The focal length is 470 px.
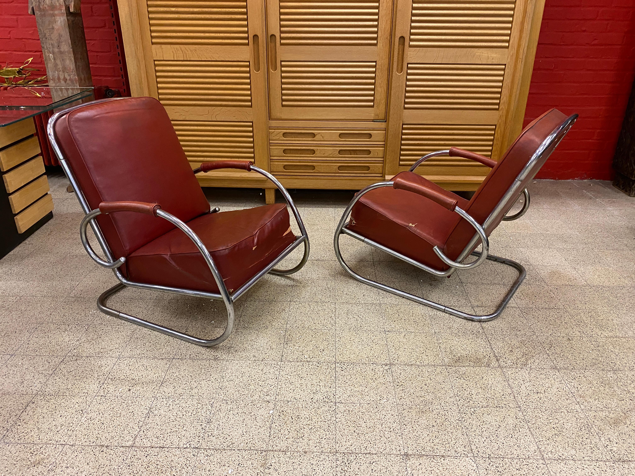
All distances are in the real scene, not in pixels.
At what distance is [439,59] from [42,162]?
2386 millimetres

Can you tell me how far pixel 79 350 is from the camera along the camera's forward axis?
69.7 inches

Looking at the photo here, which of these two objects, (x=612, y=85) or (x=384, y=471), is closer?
(x=384, y=471)

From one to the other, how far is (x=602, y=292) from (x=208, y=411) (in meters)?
1.81

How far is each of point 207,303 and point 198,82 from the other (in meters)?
1.49

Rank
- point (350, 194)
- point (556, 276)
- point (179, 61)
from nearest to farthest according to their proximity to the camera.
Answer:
point (556, 276), point (179, 61), point (350, 194)

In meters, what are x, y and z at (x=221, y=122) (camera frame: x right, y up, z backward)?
(-0.60, 0.73, -2.93)

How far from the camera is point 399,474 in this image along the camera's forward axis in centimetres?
131

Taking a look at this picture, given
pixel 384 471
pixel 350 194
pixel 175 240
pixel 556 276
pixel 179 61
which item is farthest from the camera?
pixel 350 194

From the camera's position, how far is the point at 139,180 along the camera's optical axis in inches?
72.8

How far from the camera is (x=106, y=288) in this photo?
2.17m

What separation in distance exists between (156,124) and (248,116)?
0.99 metres

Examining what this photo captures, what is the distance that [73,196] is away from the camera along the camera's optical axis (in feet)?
10.5

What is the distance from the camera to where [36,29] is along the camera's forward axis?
10.6 ft

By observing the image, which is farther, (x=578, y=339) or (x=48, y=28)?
(x=48, y=28)

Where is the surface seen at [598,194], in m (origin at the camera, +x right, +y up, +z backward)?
(1.98, 0.31, -3.30)

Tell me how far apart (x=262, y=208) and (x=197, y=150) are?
1.21 m

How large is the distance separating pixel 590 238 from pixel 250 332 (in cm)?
203

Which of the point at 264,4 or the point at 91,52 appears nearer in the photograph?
the point at 264,4

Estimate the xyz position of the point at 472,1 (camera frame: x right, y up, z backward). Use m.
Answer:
(0.86, 1.32, -2.60)

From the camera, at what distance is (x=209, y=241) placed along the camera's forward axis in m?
1.72

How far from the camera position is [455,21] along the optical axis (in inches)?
104

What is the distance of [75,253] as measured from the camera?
247 centimetres
